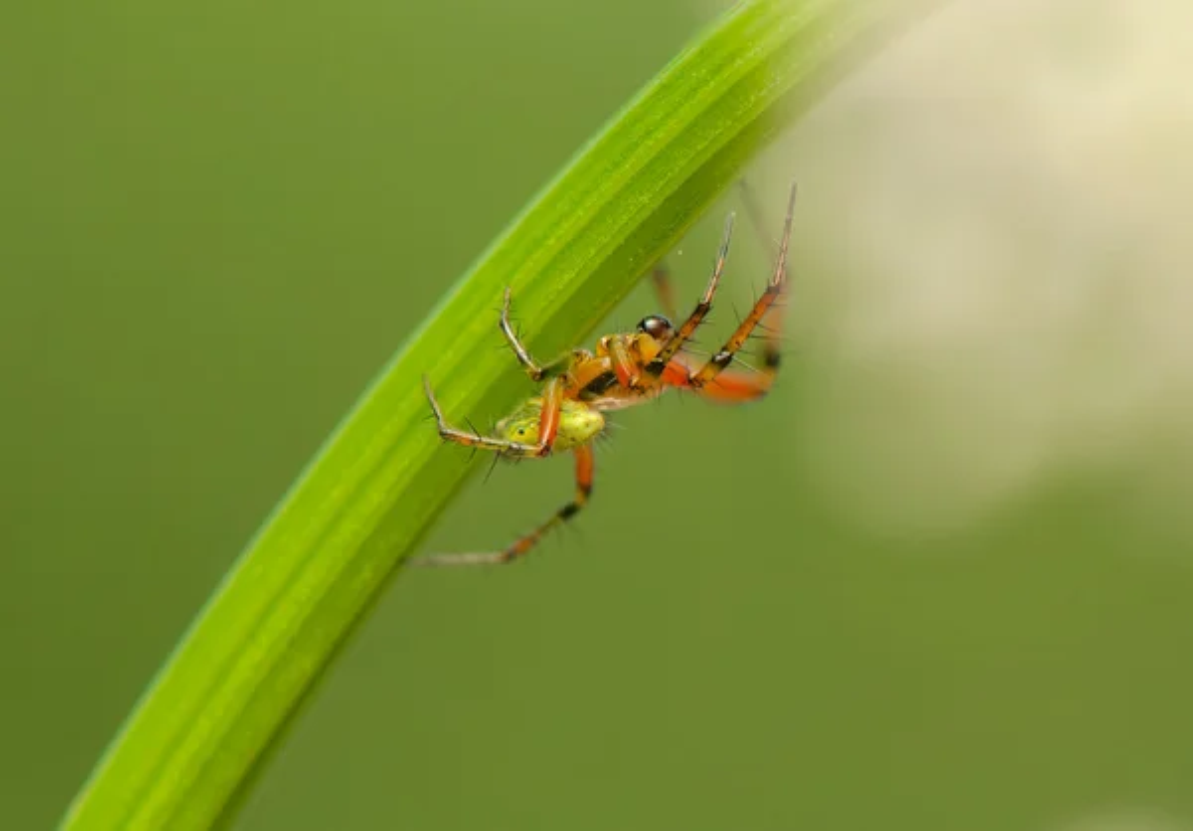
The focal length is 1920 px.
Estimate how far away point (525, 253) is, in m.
0.037
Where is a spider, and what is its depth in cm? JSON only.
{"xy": [615, 388], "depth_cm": 5.0}
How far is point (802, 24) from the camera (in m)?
0.036
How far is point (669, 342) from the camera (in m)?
0.049
